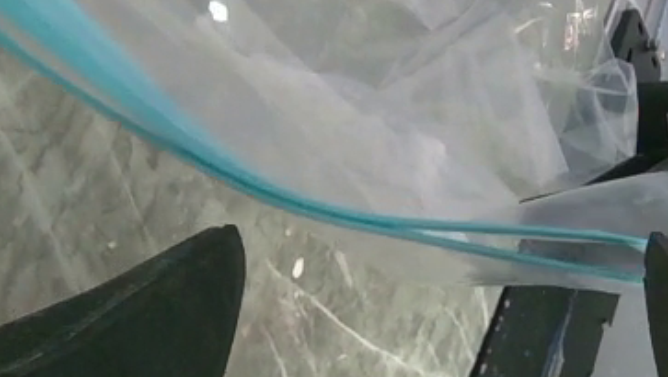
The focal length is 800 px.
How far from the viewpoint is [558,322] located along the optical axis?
1.569ft

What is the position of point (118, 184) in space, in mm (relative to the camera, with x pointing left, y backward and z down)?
(68, -273, -2)

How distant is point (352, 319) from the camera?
350 millimetres

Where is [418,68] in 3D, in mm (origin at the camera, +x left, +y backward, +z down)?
(-41, -381, -58)

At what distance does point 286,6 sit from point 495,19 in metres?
0.154

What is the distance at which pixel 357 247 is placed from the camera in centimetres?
34.9

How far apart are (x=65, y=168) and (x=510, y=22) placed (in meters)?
0.271

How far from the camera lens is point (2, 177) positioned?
247mm

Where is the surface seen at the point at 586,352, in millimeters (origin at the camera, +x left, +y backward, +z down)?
(-164, -501, 107)

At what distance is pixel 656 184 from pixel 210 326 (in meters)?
0.163

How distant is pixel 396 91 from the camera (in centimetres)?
36.9

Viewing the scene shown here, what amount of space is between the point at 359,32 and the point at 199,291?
0.800 feet

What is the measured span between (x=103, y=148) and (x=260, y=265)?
7.7cm

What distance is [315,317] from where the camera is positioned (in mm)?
335

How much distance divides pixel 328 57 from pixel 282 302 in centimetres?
10.4

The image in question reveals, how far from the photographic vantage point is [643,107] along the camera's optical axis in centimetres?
32.5

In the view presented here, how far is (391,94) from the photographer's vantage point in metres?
0.366

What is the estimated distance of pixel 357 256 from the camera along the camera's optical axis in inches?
13.90
